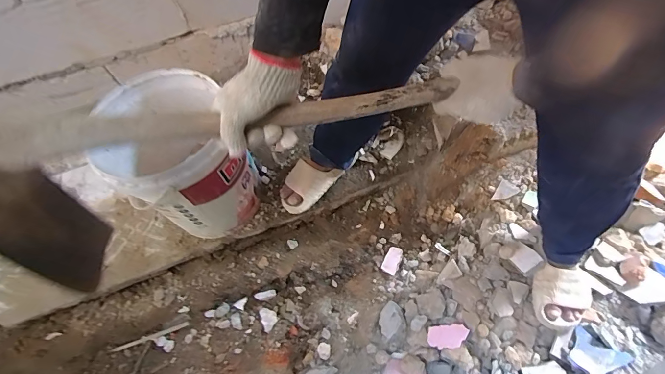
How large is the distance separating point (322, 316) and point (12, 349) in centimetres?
84.0

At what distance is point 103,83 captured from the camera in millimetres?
1068

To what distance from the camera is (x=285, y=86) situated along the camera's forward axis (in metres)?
0.44

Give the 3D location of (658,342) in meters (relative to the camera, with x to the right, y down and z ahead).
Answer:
(0.776, 0.369, 0.790)

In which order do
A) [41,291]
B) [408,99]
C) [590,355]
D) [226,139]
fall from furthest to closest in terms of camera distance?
[41,291] > [590,355] > [408,99] > [226,139]

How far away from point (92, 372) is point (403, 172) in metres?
1.04

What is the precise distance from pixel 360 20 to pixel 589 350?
881 mm

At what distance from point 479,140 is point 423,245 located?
1.143ft

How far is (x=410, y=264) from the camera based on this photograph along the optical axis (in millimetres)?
1025

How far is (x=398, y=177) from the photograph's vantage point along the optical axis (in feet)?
3.49

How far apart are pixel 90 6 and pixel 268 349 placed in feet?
3.35

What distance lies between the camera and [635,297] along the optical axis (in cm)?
85.3

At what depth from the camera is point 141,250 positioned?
1.01 meters

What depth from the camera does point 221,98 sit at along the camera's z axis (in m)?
0.45

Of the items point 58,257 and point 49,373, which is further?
point 49,373

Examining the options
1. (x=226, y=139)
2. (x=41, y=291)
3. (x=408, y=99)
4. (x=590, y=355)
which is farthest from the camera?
(x=41, y=291)

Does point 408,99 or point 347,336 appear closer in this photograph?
point 408,99

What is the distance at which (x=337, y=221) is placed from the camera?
108.8cm

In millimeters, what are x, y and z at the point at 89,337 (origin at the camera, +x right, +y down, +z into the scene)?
(-672, 419, 1011)

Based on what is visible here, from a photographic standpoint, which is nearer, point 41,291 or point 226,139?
point 226,139

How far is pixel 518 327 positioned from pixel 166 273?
963mm

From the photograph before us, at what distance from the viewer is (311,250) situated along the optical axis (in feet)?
3.53

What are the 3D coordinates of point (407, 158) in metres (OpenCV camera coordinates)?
(0.225, -0.086, 1.020)
